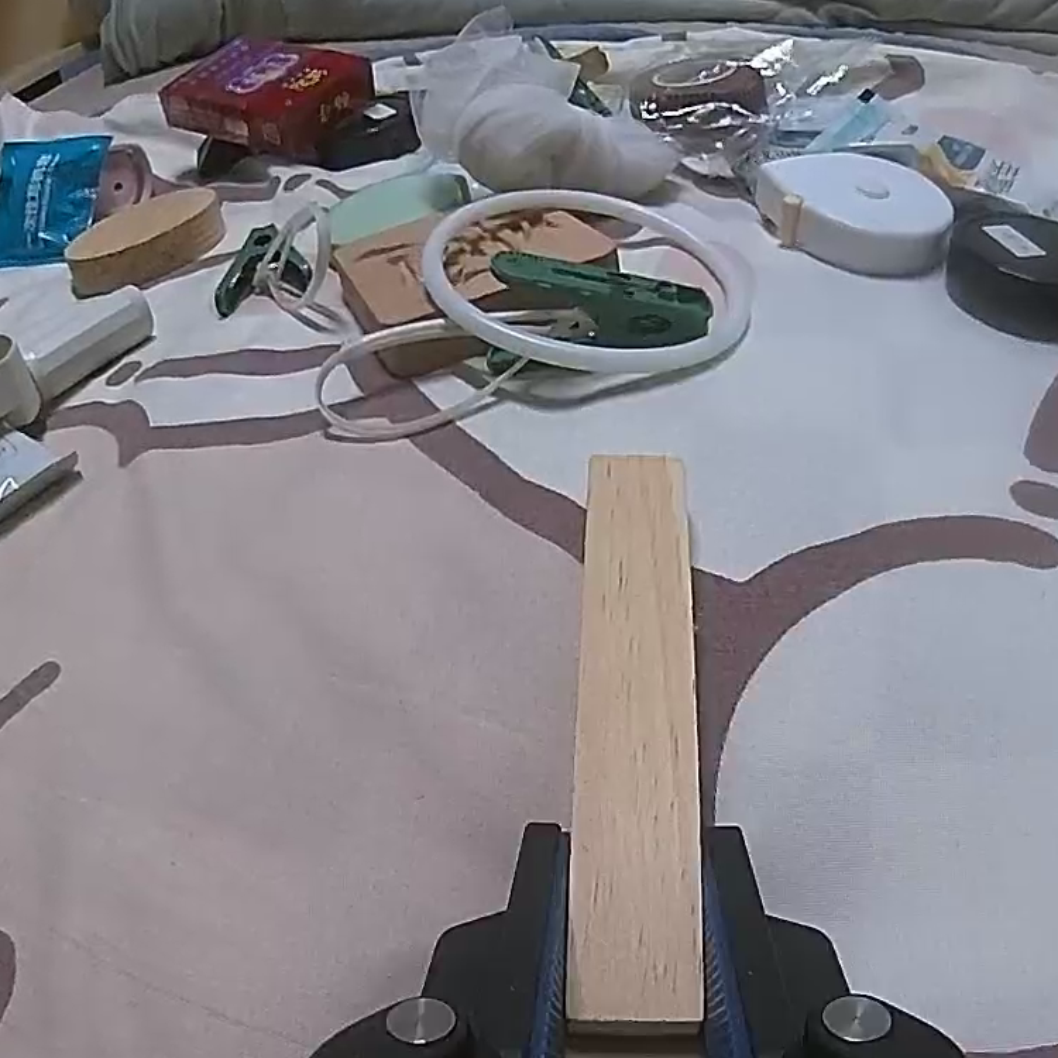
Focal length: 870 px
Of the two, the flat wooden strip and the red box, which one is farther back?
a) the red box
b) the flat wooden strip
a
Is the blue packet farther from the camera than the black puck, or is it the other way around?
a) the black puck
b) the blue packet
b
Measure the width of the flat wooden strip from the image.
0.017 meters
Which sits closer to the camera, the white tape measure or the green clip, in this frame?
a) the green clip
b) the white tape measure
a
